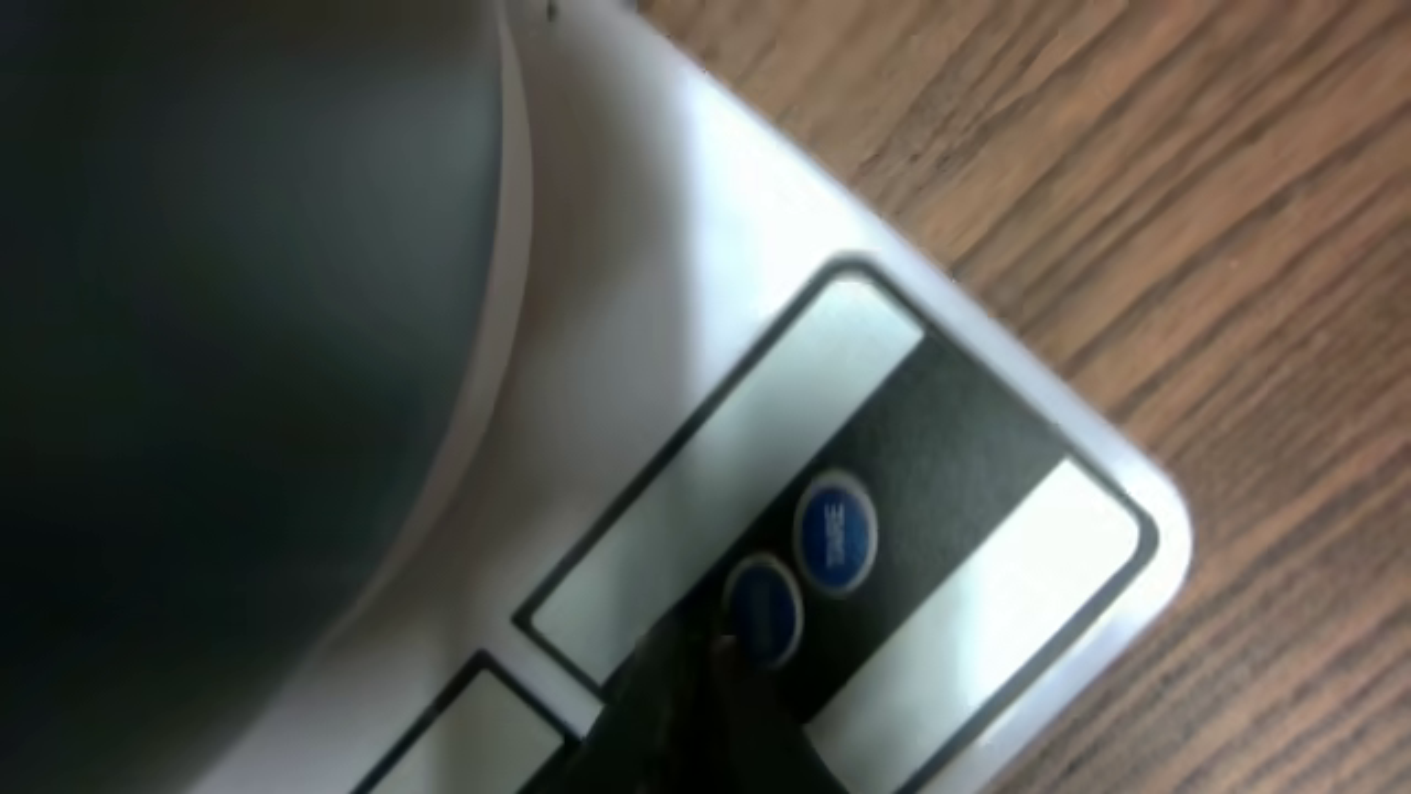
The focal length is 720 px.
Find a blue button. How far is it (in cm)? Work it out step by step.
Position in the image: (834, 517)
Endpoints: (835, 470), (835, 594)
Size in pixels = 594 - 470 = 124 px
Actual size ≈ 1.6 cm
Distance = focal length · actual size / size in pixels = 720 · 1.6 / 124 = 9.3 cm
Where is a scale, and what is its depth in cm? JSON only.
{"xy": [757, 351], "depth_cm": 9.3}
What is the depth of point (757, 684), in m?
0.072
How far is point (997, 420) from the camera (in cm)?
9.1
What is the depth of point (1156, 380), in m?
0.104
